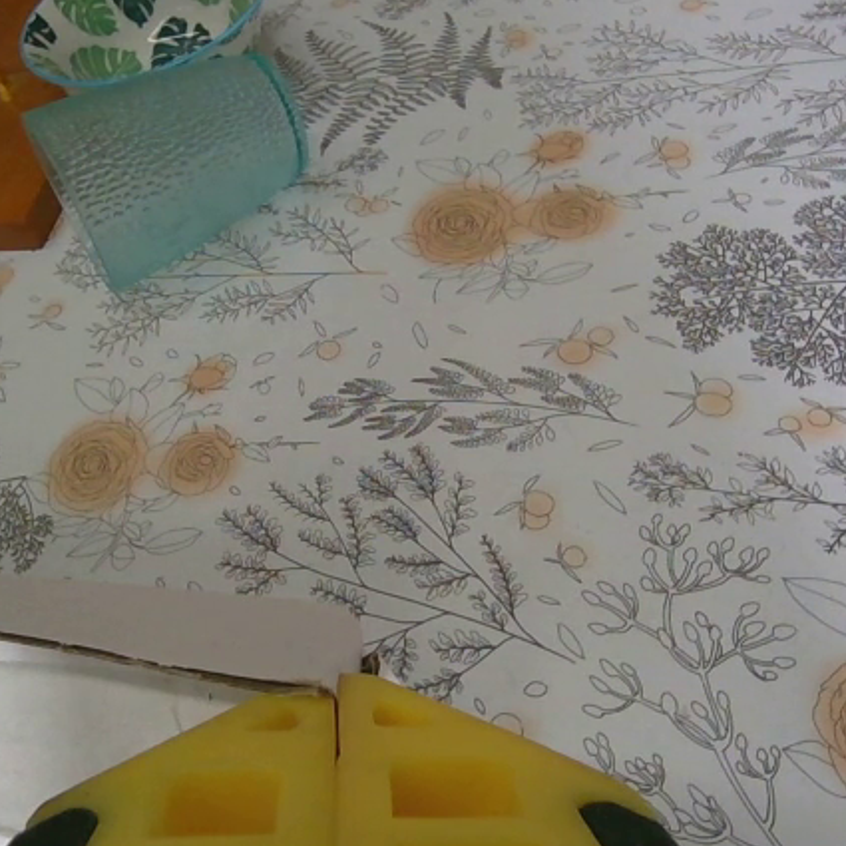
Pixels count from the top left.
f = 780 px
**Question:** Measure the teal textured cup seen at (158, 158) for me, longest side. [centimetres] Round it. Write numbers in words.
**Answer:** Ten centimetres

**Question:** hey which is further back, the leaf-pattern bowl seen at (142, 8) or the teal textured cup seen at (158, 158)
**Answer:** The leaf-pattern bowl

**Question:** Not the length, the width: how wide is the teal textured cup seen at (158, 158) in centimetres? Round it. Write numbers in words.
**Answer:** Seven centimetres

